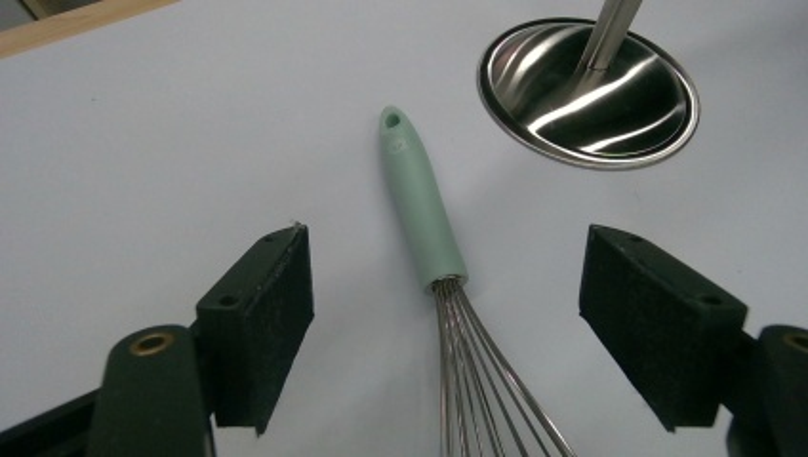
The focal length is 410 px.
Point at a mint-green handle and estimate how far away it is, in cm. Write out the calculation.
Location: (404, 158)
Edge pixels: (397, 203), (437, 190)
Size in pixels = √((437 − 397)² + (203 − 190)²) = 42 px
Actual size ≈ 2.1 cm
Distance = focal length × actual size / size in pixels = 410 × 2.1 / 42 = 20.5 cm
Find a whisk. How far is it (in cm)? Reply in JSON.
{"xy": [494, 421], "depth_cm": 17.2}
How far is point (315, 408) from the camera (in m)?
0.177
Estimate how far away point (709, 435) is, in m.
0.172
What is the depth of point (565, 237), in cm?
22.1
